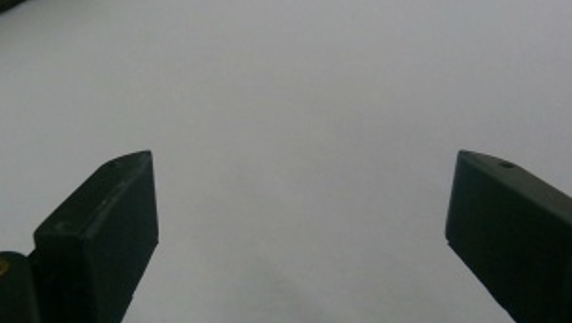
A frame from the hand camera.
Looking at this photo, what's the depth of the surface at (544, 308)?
0.074 metres

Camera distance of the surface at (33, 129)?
0.232 metres

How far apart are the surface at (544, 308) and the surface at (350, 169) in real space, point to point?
0.136 metres

